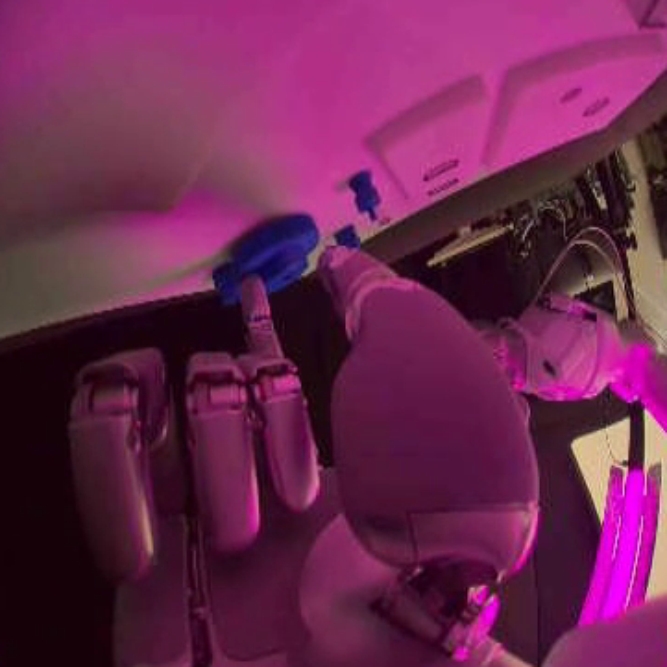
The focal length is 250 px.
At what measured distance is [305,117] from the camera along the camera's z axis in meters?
0.071

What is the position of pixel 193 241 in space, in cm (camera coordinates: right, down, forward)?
(-7.2, -3.8, 11.3)

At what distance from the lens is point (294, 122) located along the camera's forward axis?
0.072m

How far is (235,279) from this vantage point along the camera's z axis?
158mm

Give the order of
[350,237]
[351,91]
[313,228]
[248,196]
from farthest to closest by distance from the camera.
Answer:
[350,237]
[313,228]
[248,196]
[351,91]

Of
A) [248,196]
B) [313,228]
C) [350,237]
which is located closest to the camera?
[248,196]

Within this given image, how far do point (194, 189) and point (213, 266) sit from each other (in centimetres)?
8.3

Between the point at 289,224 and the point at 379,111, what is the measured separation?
0.073 meters

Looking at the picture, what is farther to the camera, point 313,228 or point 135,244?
point 313,228

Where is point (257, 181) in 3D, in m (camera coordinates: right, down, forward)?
(-0.032, -0.052, 0.095)

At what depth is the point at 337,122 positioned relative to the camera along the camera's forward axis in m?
0.081

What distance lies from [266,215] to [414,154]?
82 mm

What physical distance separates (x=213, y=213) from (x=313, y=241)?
6.6 cm

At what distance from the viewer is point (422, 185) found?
0.151m

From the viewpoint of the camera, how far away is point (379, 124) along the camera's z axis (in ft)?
0.296

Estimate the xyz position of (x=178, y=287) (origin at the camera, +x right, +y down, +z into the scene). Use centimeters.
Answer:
(-11.0, -2.6, 15.4)

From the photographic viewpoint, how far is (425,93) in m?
0.077

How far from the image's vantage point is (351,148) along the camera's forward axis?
10.1 cm

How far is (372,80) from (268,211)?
7.8 cm

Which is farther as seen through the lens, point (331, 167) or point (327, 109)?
point (331, 167)

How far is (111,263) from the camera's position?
8.5 centimetres

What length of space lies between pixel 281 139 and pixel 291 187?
35 millimetres

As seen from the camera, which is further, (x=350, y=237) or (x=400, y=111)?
(x=350, y=237)
